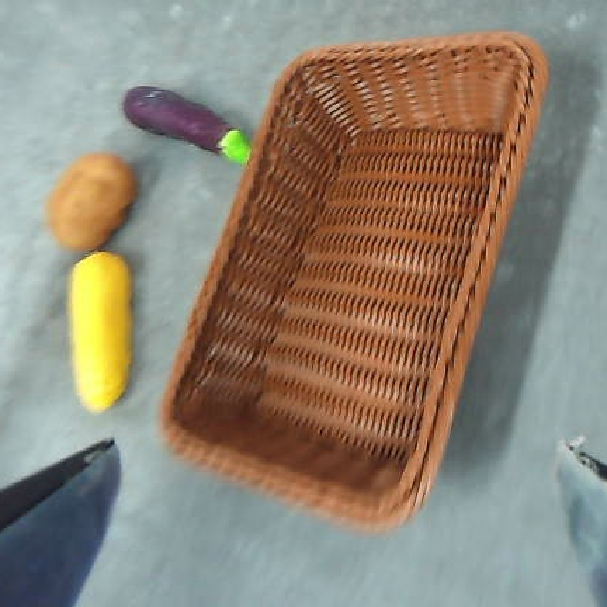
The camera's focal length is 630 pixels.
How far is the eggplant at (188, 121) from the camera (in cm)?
51.7
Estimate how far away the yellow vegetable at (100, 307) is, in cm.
51.8
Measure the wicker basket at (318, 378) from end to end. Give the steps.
Physical span ≈ 28.3 cm
Edge pixels: (281, 496), (425, 39)
Apparent span = √((425 − 281)² + (496 − 39)²) = 479 px
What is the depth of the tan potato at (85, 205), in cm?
53.8
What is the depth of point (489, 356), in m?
0.384
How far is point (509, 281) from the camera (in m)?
0.392
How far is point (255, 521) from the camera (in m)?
0.425
